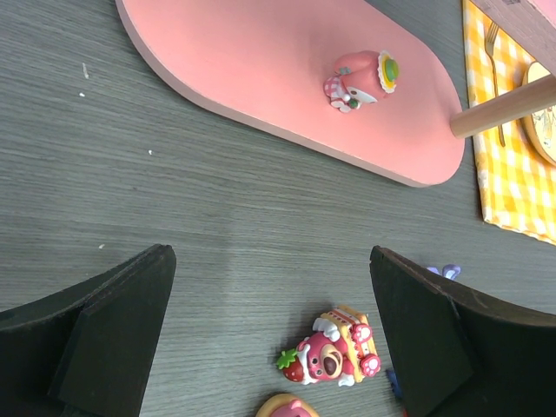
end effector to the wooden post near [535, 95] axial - 21.2 centimeters
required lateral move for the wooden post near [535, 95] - Right
